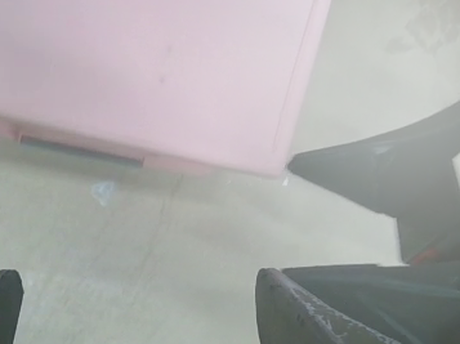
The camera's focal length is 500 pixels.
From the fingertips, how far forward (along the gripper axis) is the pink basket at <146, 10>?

I'd say 0.134m.

